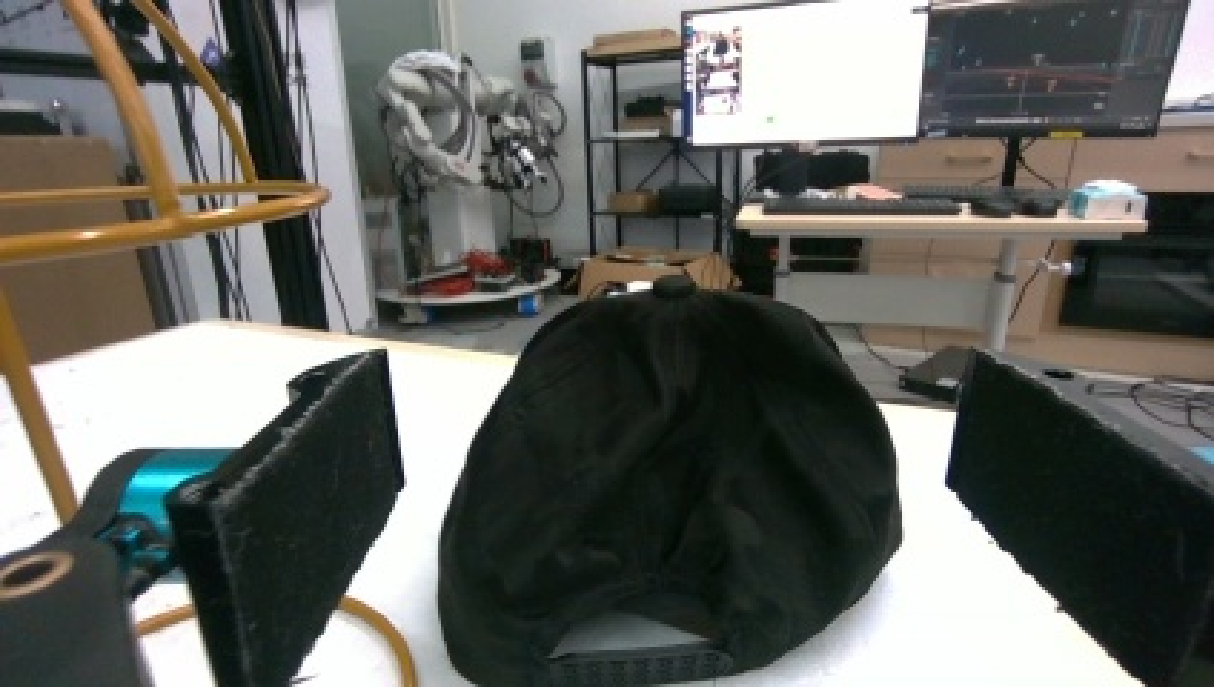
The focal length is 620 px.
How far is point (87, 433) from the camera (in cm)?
44.7
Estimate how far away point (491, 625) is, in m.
0.206
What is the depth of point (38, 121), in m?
1.792
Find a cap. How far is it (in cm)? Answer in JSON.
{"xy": [674, 473], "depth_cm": 25.1}
